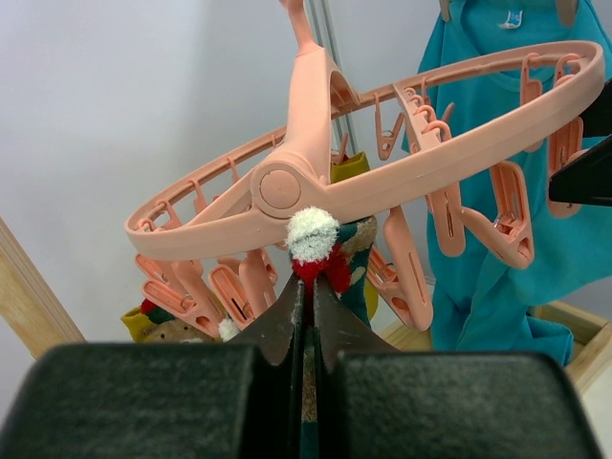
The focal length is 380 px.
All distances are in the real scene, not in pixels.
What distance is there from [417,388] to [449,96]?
0.534m

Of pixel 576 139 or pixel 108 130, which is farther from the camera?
pixel 108 130

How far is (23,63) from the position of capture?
40.4 cm

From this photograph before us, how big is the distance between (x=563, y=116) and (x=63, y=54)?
500 mm

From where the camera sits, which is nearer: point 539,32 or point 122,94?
point 539,32

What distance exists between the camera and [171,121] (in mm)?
526

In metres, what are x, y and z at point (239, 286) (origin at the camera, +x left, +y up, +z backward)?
(0.038, -0.029, -0.196)

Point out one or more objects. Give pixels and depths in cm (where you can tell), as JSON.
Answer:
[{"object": "teal sock", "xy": [330, 271], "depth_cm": 14.1}, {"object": "pink hanger", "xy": [449, 158]}]

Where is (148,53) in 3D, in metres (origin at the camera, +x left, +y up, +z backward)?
(0.214, 0.234, -0.489)

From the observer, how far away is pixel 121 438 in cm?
3.0

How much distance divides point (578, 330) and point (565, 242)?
0.243 meters

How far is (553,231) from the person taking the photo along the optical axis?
14.07 inches

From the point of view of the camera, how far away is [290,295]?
115 millimetres

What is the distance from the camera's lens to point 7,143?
0.404 m

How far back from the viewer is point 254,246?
0.163m

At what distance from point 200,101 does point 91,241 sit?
246mm

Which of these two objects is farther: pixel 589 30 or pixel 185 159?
pixel 185 159

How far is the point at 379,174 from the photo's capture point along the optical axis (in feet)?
0.449
